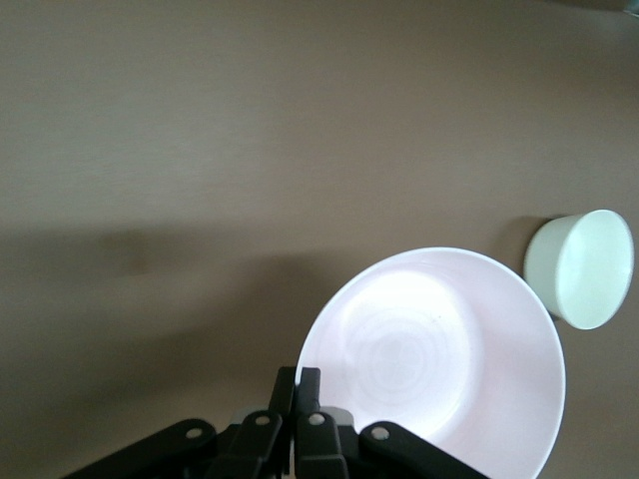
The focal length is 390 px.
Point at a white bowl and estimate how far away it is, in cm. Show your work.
Pixel: (580, 256)
Edges: (579, 216), (579, 327)
Span in the image = 327 - 216 = 111 px
Physical span ≈ 11.0 cm
Distance from the camera = focal length × physical span / span in the image = 390 × 11.0 / 111 = 38.6 cm
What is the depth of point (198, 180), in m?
0.257
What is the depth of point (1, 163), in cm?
21.3
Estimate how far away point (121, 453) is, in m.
0.100
